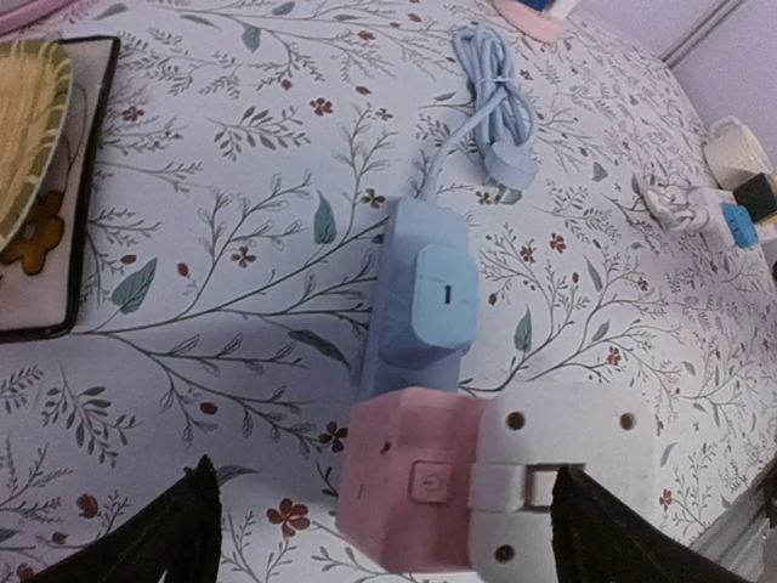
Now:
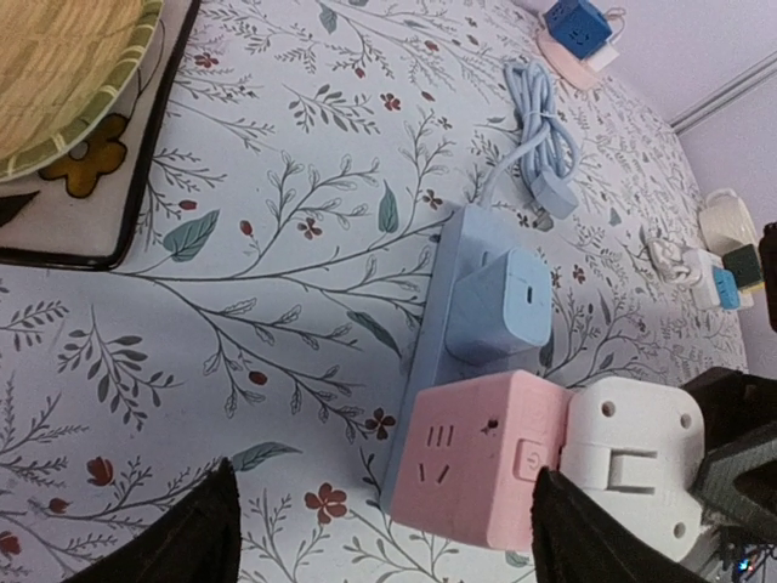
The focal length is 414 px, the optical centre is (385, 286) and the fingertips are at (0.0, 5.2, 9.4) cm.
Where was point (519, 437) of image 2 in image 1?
[413, 459]
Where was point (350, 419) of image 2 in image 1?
[302, 436]
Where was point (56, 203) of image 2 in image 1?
[16, 283]
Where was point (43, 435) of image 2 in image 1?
[39, 481]
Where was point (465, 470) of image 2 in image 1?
[372, 492]
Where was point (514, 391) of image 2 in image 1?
[405, 411]
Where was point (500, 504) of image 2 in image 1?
[396, 528]
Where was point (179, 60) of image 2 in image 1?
[100, 124]
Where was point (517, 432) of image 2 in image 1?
[411, 454]
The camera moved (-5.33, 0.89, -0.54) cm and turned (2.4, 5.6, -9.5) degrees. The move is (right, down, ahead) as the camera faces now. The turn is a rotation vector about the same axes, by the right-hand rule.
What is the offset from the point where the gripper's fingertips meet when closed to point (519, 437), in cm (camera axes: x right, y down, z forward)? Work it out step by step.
Same point in image 1: (413, 459)
Lens distortion: significant, but it mostly cancels in the depth
Without the rotation = (413, 459) rotated by (-2.4, -5.6, 9.5) degrees = (342, 479)
Parallax in x = 342 - 519 = -177 px
Pixels from centre = 342 - 385 = -43 px
Depth = (focal length · move right - pixels from centre · move ahead) / parallax = (414 · (-5.33) - (-43) · (-0.54)) / (-177) = (-2206.62 - 23.22) / (-177) = -2229.84 / (-177) = 12.6 cm
Right of the camera ≈ 4.4 cm
Down from the camera ≈ 5.0 cm
From the fingertips = (right, down, depth) - fingertips = (4.4, 5.0, 12.6) - (0.0, 5.2, 9.4) = (4.4, -0.2, 3.2) cm
If I closed now, would that point be between the fingertips? no
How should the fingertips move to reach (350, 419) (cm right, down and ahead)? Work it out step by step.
Same point in image 1: (302, 436)
Lens distortion: small
Without the rotation = (302, 436) rotated by (-2.4, -5.6, 9.5) degrees = (231, 440)
Parallax in x = 231 - 350 = -119 px
Pixels from centre = 231 - 385 = -154 px
Depth = (focal length · move right - pixels from centre · move ahead) / parallax = (414 · (-5.33) - (-154) · (-0.54)) / (-119) = (-2206.62 - 83.16) / (-119) = -2289.78 / (-119) = 19.2 cm
Right of the camera ≈ -1.7 cm
Down from the camera ≈ 6.4 cm
From the fingertips = (right, down, depth) - fingertips = (-1.7, 6.4, 19.2) - (0.0, 5.2, 9.4) = (-1.7, 1.2, 9.8) cm
If I closed now, would that point be between the fingertips? no
